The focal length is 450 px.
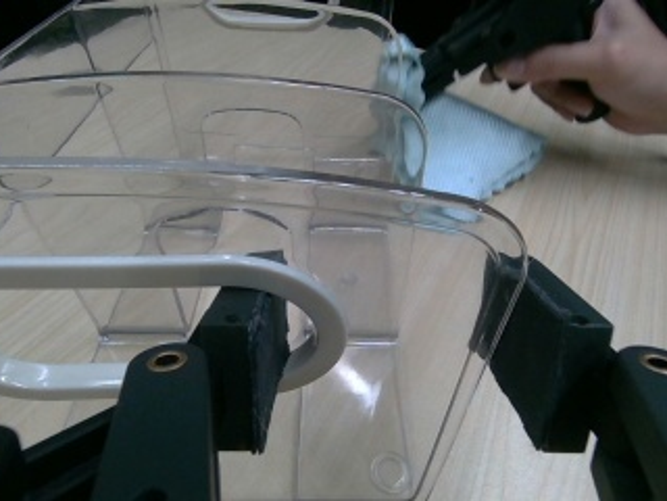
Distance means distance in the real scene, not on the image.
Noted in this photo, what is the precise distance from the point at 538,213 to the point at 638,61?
0.10 metres

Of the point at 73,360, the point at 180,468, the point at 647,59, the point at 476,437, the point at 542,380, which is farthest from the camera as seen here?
the point at 647,59

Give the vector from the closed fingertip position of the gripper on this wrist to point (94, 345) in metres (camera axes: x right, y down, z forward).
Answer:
(-0.127, 0.039, 0.104)

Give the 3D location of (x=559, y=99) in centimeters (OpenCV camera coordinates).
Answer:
(15.3, -10.2, 30.0)

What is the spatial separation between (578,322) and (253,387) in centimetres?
5.3

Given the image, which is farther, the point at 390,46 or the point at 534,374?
the point at 390,46

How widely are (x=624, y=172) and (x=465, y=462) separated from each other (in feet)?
0.87

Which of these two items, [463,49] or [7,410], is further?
[463,49]

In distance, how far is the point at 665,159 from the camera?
34.6 centimetres

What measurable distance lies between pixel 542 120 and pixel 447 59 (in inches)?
6.16

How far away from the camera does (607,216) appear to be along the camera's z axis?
295 mm

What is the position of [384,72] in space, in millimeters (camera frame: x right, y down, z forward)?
(32, -112, 281)

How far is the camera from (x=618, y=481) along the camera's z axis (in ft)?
0.21

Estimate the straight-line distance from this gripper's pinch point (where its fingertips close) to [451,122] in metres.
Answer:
0.23

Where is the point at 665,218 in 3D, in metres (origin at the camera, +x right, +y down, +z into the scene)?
(0.221, -0.022, 0.294)

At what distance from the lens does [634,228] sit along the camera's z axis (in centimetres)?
28.6

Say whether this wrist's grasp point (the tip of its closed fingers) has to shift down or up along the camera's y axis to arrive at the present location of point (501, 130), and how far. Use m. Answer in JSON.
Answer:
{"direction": "up", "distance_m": 0.089}

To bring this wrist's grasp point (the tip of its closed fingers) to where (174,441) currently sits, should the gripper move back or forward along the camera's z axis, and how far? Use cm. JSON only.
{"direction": "back", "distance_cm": 5.9}

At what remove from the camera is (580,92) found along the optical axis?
0.950ft

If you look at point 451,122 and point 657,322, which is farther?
point 451,122

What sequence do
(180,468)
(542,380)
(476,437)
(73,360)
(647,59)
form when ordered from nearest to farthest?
(180,468)
(542,380)
(476,437)
(73,360)
(647,59)

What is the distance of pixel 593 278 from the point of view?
25.3cm

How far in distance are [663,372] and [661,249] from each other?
0.854 ft

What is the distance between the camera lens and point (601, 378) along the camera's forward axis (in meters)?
0.07

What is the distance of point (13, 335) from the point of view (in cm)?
22.0

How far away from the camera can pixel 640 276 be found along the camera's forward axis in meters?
0.26
